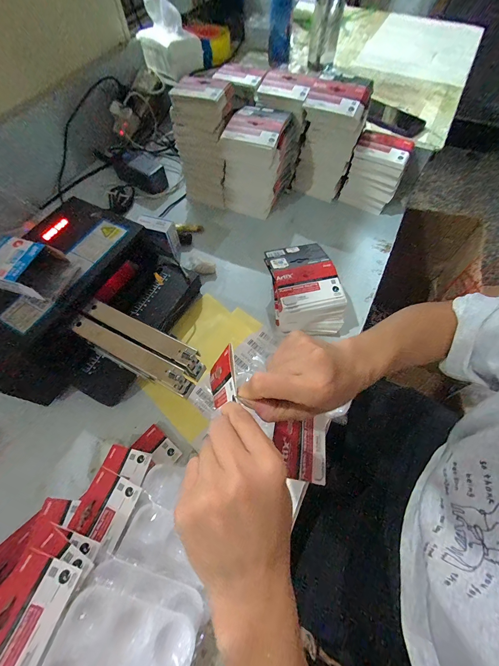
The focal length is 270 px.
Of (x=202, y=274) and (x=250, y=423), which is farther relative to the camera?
(x=202, y=274)

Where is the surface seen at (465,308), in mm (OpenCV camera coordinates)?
(232, -27, 290)

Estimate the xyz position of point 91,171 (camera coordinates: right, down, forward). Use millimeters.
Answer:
(-380, -388, 649)

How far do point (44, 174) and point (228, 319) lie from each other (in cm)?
53.1

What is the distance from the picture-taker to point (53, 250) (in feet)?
1.245

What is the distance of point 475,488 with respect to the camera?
24.6cm

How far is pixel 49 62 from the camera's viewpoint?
1.811 feet

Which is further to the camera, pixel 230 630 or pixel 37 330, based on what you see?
pixel 37 330

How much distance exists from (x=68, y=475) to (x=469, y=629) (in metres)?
0.467

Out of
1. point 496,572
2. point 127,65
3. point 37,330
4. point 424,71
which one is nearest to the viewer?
point 496,572

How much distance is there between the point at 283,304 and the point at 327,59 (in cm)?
78.4

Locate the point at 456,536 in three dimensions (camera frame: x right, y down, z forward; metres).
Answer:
(0.192, 0.188, 0.251)

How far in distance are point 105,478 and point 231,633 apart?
26.3cm

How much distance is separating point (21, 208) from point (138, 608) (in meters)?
0.721

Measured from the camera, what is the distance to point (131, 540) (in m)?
0.312

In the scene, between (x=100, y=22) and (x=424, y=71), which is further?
(x=424, y=71)

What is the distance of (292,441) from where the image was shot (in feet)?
0.763

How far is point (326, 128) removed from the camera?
0.524m

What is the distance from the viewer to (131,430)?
413 mm

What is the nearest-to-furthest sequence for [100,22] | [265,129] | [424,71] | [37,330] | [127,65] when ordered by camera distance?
[37,330], [265,129], [100,22], [127,65], [424,71]

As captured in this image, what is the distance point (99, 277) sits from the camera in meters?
0.415

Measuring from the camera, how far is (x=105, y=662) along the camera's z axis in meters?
0.243

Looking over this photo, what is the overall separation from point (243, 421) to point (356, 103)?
0.594 meters
